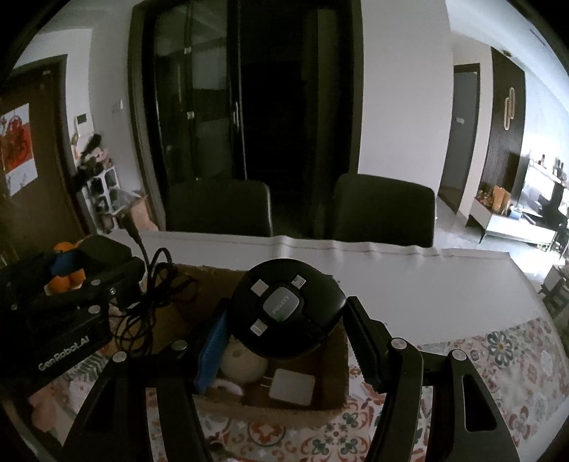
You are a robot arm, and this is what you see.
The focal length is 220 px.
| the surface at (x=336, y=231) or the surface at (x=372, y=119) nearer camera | The surface at (x=336, y=231). |
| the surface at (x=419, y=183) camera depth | 121.0 centimeters. |
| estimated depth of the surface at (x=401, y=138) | 106.1 centimeters. |
